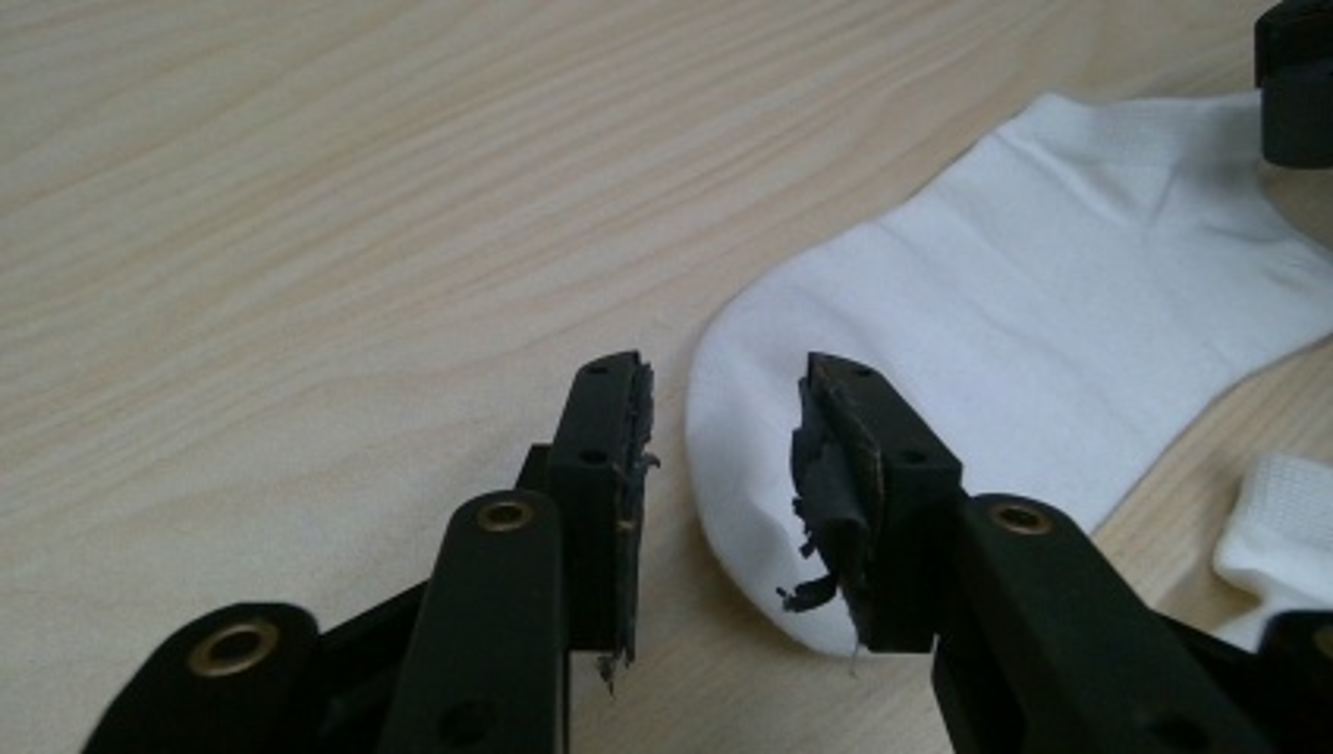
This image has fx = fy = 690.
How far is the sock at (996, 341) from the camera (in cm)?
15.9
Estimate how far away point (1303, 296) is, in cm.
17.3
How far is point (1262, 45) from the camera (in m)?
0.17
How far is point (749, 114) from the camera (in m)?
0.19
